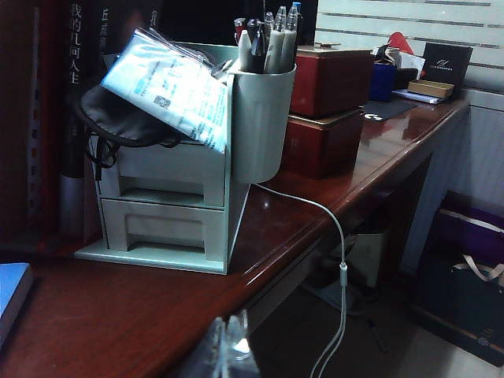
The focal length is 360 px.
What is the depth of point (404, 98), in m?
1.11
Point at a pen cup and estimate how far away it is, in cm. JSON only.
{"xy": [261, 94], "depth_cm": 28.7}
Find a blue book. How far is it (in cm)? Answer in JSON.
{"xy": [16, 277], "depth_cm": 30.2}
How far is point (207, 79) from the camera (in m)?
0.32
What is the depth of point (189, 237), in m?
0.35
